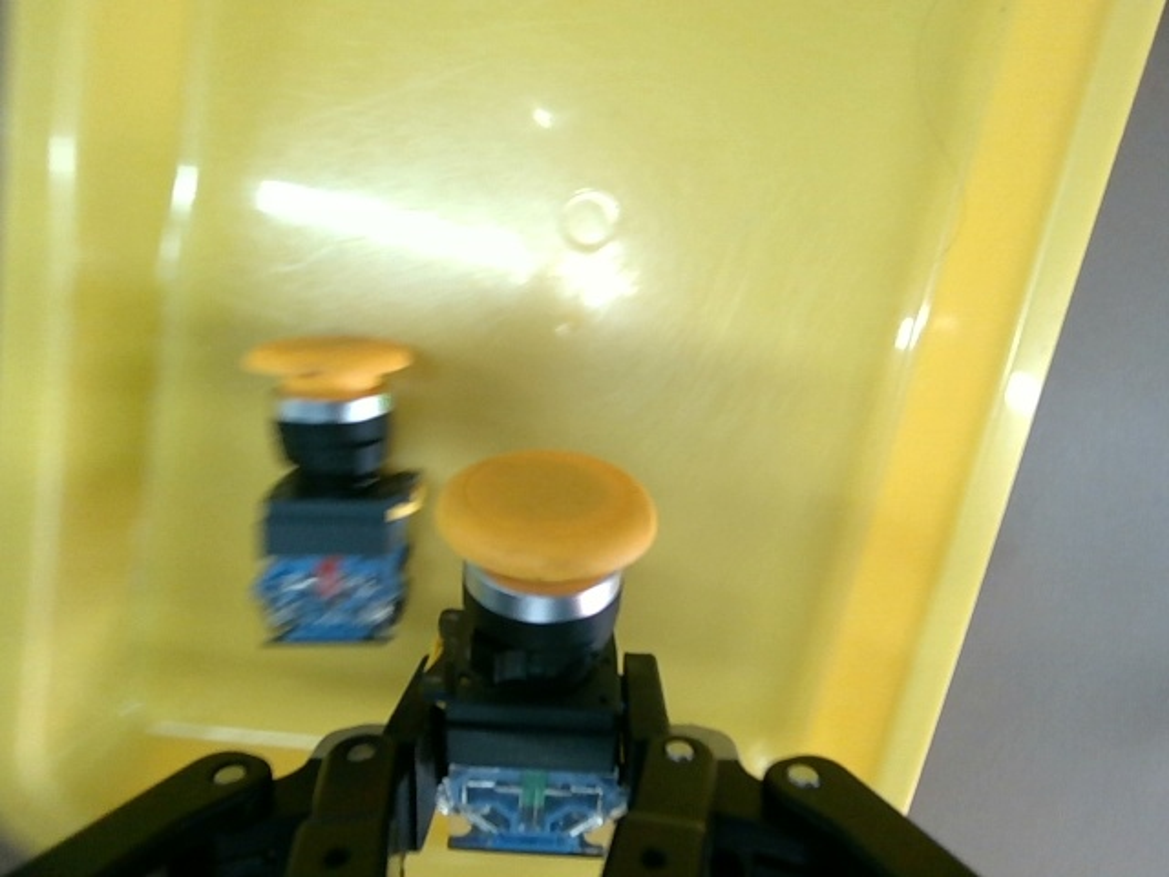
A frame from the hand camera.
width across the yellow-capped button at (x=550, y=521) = 0.04 meters.
